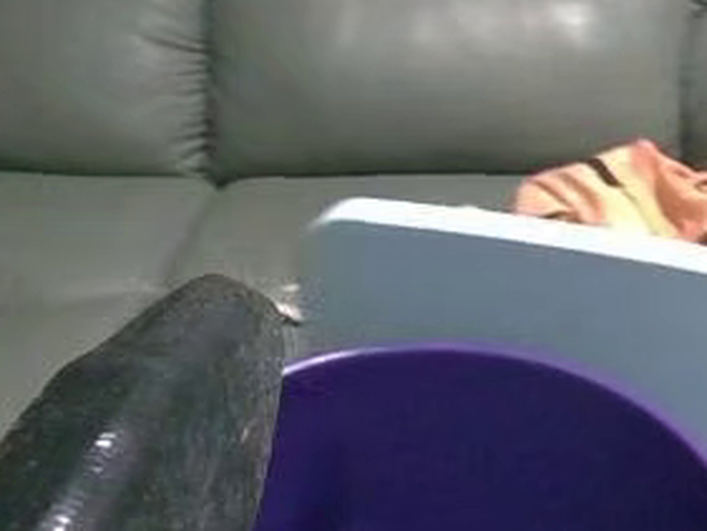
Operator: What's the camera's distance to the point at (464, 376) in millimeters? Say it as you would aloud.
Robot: Five hundred seventeen millimetres
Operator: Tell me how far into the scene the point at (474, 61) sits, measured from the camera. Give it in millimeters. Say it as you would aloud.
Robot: One thousand fifteen millimetres
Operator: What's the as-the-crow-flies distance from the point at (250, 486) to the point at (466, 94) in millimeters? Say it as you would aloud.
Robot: Nine hundred fifty millimetres
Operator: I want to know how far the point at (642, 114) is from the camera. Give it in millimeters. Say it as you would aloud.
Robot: One thousand twenty-five millimetres
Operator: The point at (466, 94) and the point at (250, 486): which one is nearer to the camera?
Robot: The point at (250, 486)
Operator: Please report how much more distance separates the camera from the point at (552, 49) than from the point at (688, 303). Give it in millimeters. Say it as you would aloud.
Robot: Five hundred twenty millimetres
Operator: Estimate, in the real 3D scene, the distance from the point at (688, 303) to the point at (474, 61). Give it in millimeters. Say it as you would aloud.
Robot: Five hundred sixty-eight millimetres
